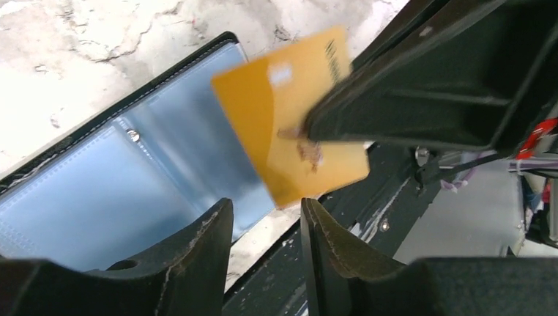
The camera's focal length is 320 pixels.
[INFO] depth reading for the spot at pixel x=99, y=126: 14.2 cm
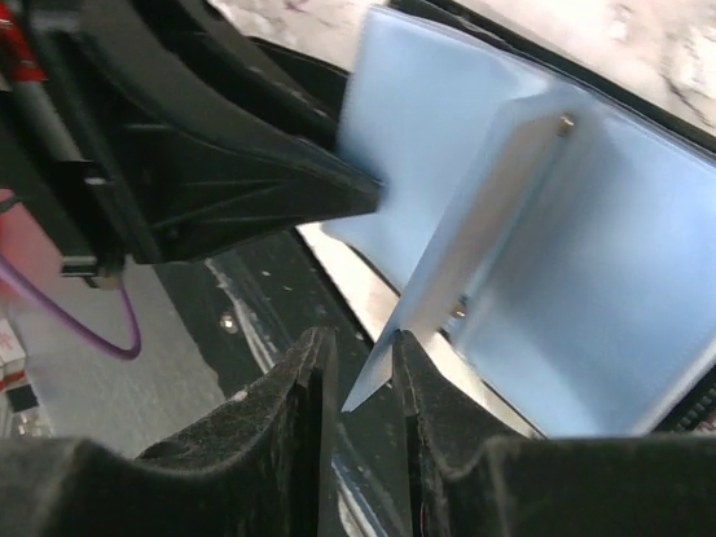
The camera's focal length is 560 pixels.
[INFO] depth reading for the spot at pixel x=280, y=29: 25.0 cm
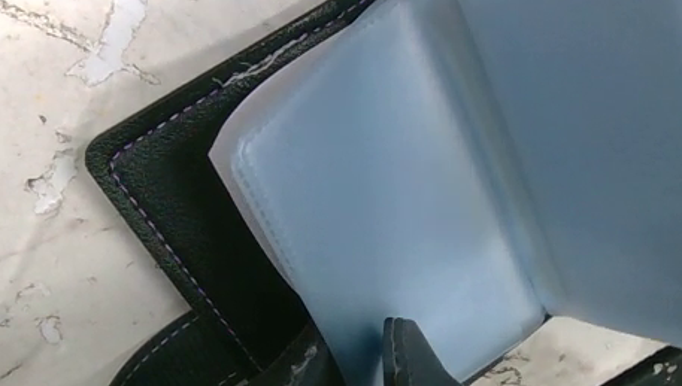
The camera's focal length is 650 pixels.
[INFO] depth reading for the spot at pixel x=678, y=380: 21.0 cm
